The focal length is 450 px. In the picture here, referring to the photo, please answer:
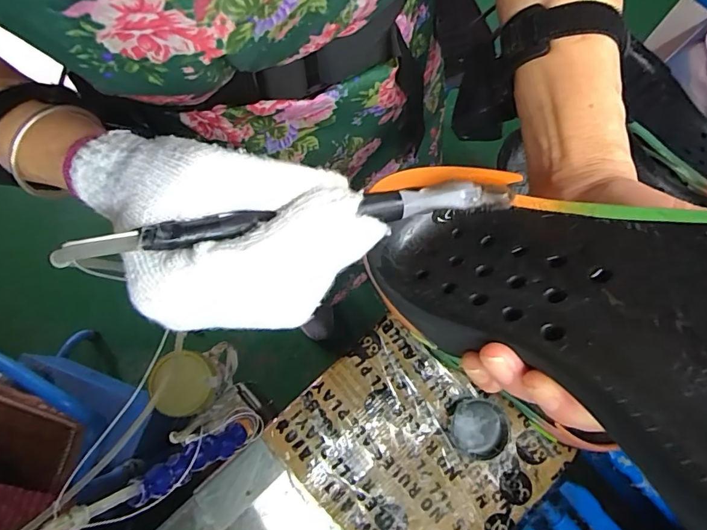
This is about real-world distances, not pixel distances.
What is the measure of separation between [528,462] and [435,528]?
0.391ft

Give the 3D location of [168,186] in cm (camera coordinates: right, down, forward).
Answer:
(-7.9, -3.4, 19.1)

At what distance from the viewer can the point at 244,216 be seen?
0.19 metres

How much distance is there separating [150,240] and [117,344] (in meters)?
1.24

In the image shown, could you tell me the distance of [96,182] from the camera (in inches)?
8.65

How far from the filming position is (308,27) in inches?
8.93

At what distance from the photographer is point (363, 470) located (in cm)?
48.9

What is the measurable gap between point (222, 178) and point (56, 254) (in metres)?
0.10

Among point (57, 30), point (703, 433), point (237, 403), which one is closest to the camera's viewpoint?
point (703, 433)

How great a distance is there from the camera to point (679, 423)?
5.50 inches

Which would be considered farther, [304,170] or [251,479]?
[251,479]

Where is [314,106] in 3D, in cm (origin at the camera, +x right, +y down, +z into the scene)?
(-2.7, -11.0, 30.6)

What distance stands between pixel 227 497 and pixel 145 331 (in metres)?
0.96

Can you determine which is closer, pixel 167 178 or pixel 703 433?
pixel 703 433

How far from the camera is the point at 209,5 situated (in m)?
0.17

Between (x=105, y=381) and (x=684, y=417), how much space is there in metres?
1.21

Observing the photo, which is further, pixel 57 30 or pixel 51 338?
pixel 51 338

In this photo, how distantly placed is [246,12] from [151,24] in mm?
37

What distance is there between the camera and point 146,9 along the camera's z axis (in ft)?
0.53

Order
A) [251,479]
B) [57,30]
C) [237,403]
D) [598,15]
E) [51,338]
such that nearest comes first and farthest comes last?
[57,30] < [598,15] < [251,479] < [237,403] < [51,338]

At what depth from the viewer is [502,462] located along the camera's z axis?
491mm

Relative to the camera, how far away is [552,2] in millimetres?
257

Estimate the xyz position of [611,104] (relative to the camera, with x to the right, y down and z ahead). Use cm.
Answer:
(13.7, -8.6, 23.7)
